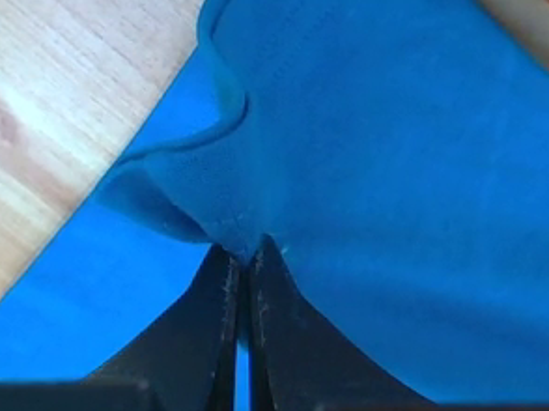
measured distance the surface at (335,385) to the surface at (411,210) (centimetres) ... 15.3
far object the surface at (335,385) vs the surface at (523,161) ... surface at (523,161)
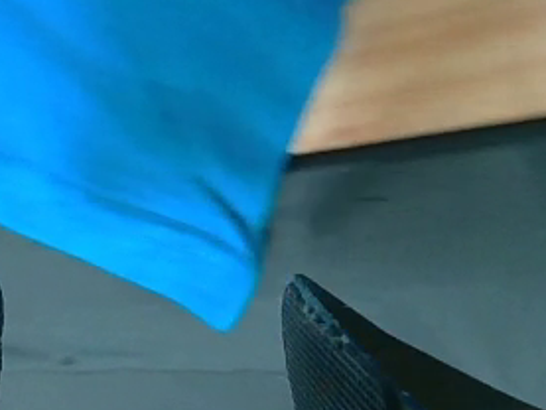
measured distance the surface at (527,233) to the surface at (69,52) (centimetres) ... 8.4
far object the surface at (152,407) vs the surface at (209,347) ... surface at (152,407)
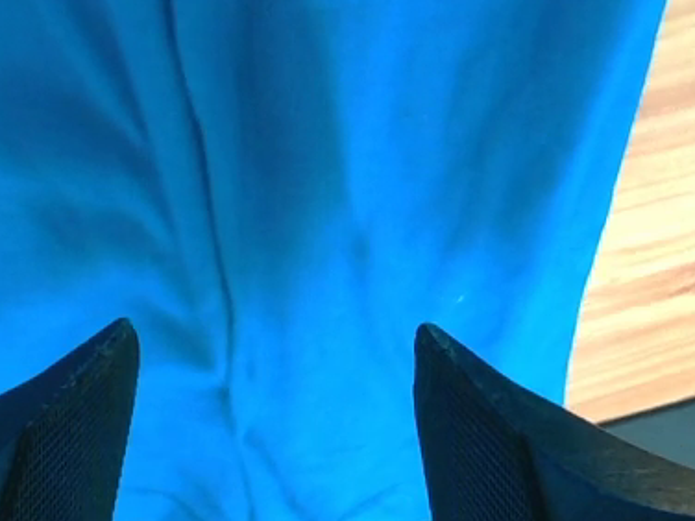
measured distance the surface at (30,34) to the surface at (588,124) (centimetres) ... 11.5
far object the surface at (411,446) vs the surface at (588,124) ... surface at (411,446)
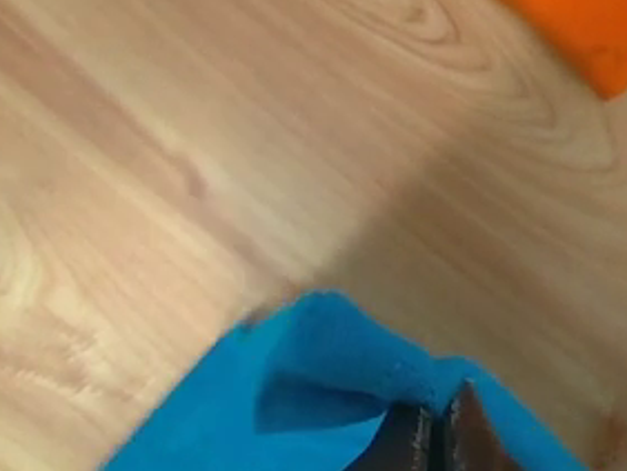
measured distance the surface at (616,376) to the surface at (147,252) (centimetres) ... 20.6
